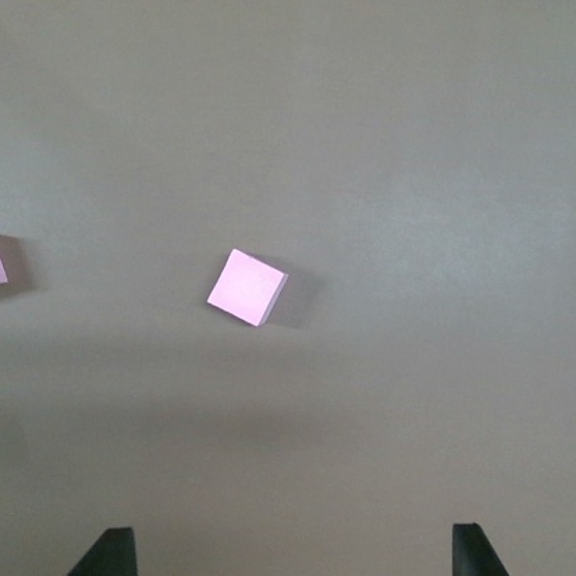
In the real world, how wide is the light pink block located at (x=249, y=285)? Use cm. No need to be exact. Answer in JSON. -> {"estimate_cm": 6}
